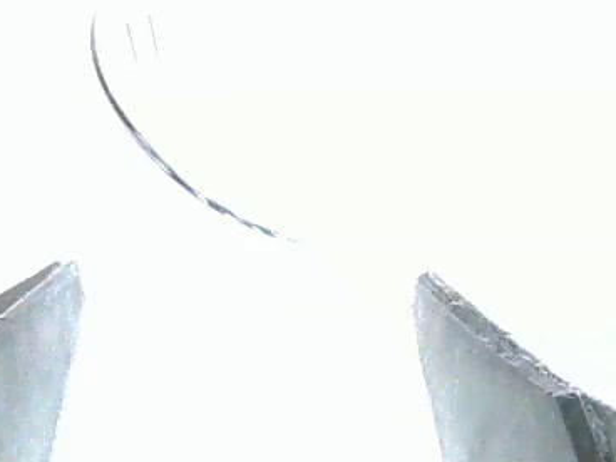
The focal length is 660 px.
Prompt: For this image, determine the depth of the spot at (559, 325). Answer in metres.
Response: Around 0.342 metres.

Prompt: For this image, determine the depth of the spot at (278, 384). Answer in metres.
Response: Around 0.306 metres.

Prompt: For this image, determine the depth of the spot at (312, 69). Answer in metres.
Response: Around 0.247 metres.

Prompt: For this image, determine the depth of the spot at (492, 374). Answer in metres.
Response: Around 0.105 metres.

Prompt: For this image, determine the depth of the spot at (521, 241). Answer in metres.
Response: Around 0.312 metres.

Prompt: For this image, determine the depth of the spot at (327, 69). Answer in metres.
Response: Around 0.248 metres.

